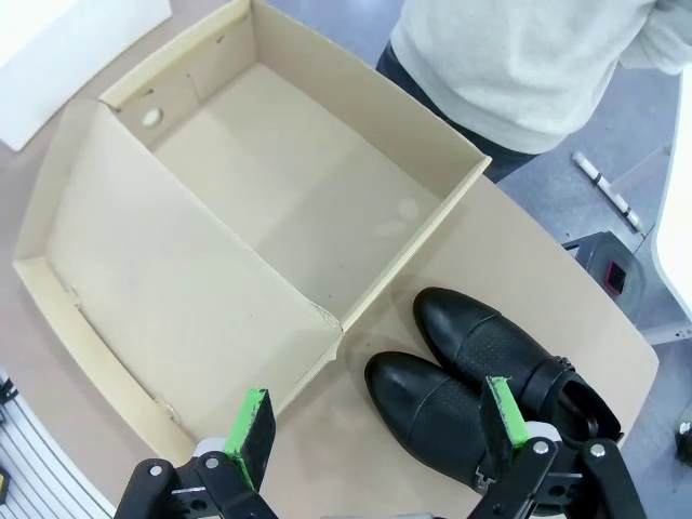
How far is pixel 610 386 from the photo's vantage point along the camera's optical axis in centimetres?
41.9

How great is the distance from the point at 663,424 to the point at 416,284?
5.929 feet

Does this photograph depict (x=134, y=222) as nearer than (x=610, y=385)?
Yes

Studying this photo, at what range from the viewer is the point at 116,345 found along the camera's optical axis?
0.366 metres

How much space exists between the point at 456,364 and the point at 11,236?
1.891ft

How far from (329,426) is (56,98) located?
57.2 centimetres

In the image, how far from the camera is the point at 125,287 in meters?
0.341

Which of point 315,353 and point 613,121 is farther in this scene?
point 613,121

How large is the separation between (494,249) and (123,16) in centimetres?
60.2

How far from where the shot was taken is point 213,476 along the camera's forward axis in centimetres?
8.5

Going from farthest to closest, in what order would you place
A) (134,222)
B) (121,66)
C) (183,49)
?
(121,66)
(183,49)
(134,222)

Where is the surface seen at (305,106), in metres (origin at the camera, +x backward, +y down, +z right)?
(-0.463, -0.204, -0.050)

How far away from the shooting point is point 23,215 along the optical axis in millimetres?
396

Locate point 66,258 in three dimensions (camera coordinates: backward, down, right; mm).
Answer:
(-369, -11, -318)

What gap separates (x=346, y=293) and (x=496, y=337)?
0.534 feet

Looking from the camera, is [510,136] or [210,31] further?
[510,136]

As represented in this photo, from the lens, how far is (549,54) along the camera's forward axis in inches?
15.03

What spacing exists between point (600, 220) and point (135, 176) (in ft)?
5.888

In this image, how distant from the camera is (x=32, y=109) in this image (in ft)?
1.274

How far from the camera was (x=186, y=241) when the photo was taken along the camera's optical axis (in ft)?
0.995

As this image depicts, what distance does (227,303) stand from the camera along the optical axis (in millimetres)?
304

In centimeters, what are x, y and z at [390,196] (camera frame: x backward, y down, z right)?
(-44.5, -8.3, 5.3)

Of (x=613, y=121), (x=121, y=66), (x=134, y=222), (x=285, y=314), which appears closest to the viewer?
(x=285, y=314)
